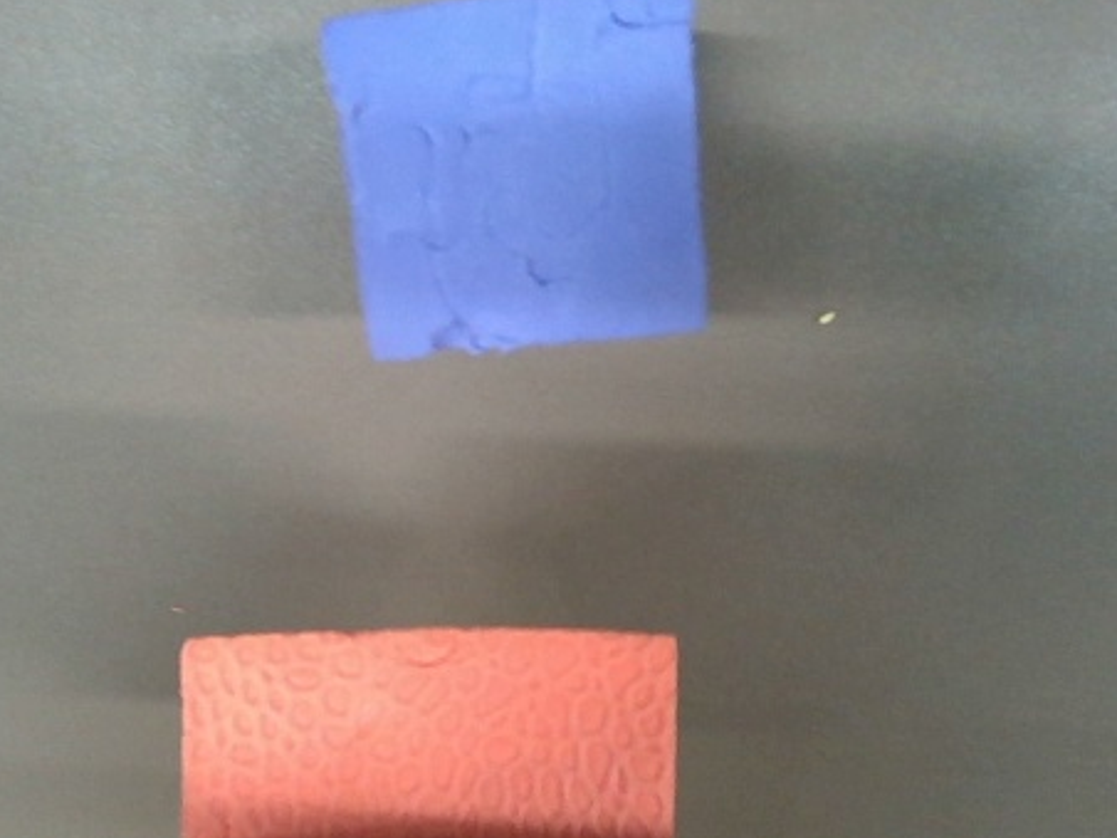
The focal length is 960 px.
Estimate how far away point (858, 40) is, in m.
0.210
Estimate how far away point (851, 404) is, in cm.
23.7
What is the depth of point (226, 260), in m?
0.230
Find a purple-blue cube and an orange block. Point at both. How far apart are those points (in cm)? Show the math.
Purple-blue cube: at (517, 164), depth: about 16.5 cm
Orange block: at (428, 779), depth: about 11.3 cm
Difference in the image plane: about 9.1 cm
Depth difference = 16.5 - 11.3 = 5.2 cm
Straight-line distance = sqrt(difference in the image plane^2 + depth difference^2) = sqrt(9.1^2 + 5.2^2) = 10.5 cm
